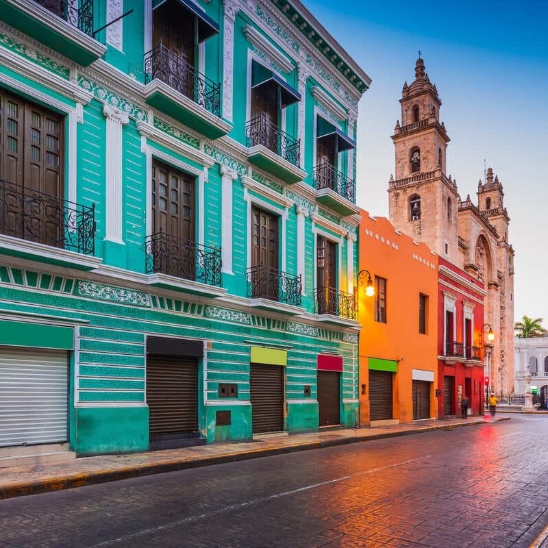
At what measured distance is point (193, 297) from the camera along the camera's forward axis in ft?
45.2

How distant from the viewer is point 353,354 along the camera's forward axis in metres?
21.0

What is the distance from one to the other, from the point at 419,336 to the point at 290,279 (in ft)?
36.5

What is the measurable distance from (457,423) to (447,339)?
5.86 metres

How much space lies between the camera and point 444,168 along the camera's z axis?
167 ft

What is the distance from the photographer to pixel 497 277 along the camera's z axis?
6994 centimetres

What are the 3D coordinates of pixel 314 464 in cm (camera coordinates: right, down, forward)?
(82, 387, 1171)

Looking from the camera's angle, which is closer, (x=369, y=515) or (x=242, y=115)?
(x=369, y=515)

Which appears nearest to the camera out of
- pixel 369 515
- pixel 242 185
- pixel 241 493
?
pixel 369 515

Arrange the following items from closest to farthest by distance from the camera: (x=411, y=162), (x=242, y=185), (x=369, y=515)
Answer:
(x=369, y=515)
(x=242, y=185)
(x=411, y=162)

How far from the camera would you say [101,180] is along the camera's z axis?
11.9 meters

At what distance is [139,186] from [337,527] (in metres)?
8.73

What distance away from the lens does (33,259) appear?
32.8ft

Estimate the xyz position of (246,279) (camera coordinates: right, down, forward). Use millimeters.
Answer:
(-749, 161, 15906)

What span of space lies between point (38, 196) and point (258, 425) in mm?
8899

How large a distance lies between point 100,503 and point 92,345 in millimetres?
4367

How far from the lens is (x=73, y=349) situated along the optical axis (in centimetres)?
1101

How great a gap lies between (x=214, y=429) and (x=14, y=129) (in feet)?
26.9

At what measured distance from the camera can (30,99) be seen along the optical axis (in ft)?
34.8

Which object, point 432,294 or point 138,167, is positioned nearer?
point 138,167

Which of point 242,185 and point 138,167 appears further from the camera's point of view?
point 242,185

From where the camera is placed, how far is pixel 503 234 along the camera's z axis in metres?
73.4

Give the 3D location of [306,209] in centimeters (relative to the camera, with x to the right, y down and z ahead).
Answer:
(107, -212, 1884)
